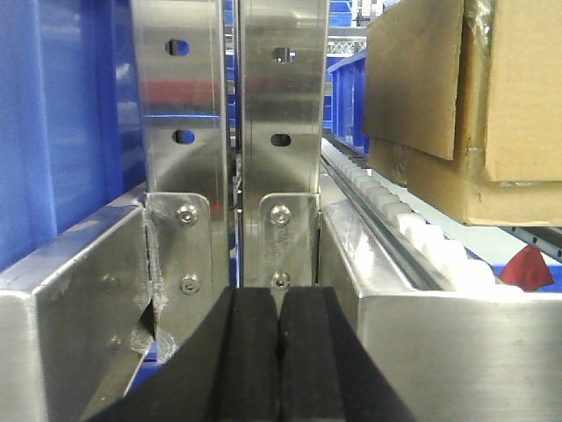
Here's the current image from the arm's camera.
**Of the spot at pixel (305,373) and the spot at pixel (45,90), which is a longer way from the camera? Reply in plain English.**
The spot at pixel (45,90) is further away.

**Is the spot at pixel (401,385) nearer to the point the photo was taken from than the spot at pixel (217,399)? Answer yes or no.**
No

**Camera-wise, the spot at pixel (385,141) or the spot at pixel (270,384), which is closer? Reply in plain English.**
The nearer one is the spot at pixel (270,384).

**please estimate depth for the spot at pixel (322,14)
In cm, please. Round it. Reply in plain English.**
It's about 21 centimeters away.

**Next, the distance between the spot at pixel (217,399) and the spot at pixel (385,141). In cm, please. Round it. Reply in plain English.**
approx 48 centimeters

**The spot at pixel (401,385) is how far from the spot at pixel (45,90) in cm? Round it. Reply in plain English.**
The distance is about 18 centimeters.

